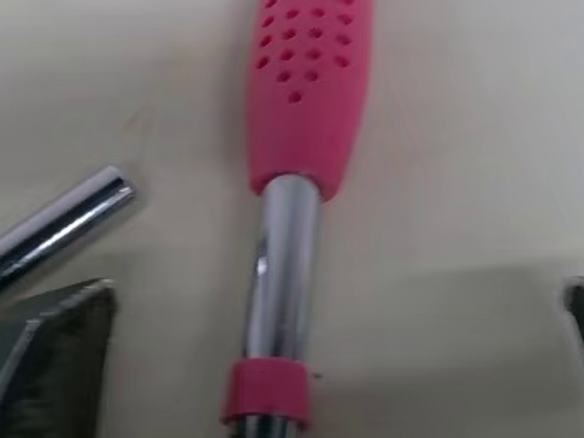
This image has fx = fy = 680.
Q1. How far is pixel (119, 395) from me, looking through this camera? Use a full sentence.
A1. The camera depth at pixel (119, 395) is 9.8 centimeters.

Q2. From this vantage point, how far off is the screwdriver at pixel (40, 249)? Use a full sentence.
A2. In this image, the depth of the screwdriver at pixel (40, 249) is roughly 11.0 centimeters.

Q3. How far into the scene is the hammer at pixel (312, 37), counting from the camera? Use a full sentence.
A3. Relative to the camera, the hammer at pixel (312, 37) sits at a depth of 12.6 centimeters.

Q4. How much extra depth does pixel (493, 4) have over pixel (0, 195)? Use a full sentence.
A4. From the camera, pixel (493, 4) is more distant than pixel (0, 195) by 2.2 centimeters.

Q5. How far is the screwdriver at pixel (40, 249) away from the hammer at pixel (312, 37)? Use a full sentence.
A5. Measured in 3D, the distance from the screwdriver at pixel (40, 249) to the hammer at pixel (312, 37) is 6.1 centimeters.

